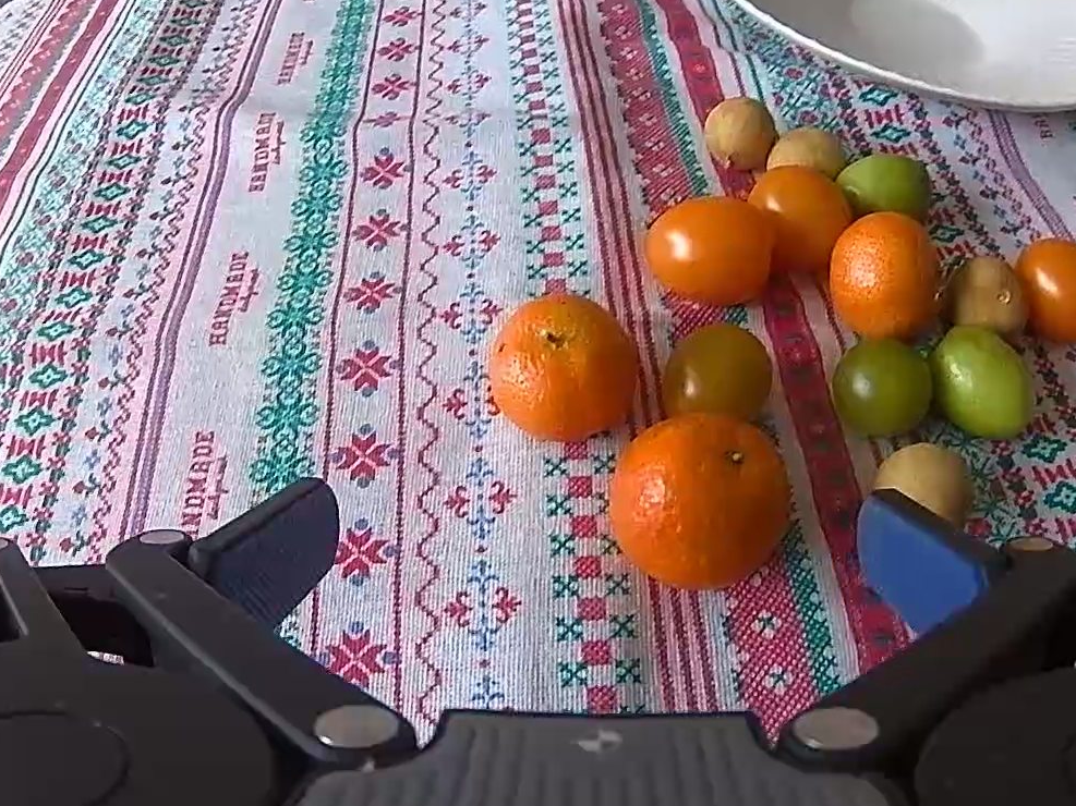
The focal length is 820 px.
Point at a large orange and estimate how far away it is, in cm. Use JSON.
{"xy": [885, 259], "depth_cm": 21.8}
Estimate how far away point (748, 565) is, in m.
0.174
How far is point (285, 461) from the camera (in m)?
0.210
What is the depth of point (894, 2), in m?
0.360
